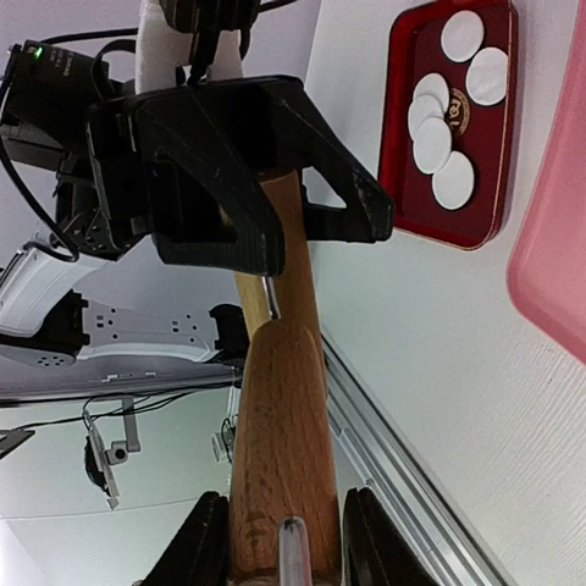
Operator: If the photo is revealed on screen with a downward wipe, which of the dough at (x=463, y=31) or the rolling pin shows up first?
Robot: the dough
Operator: In the image, which direction should the rolling pin be nudged to increase its distance from the dough, left or right?
Robot: left
Operator: Which side of the rolling pin, right or left in the camera view, faces away from the dough?
Robot: left
Operator: In a depth image where larger numbers mean farther from the camera, which would have the larger value, the rolling pin or the dough?
Robot: the dough
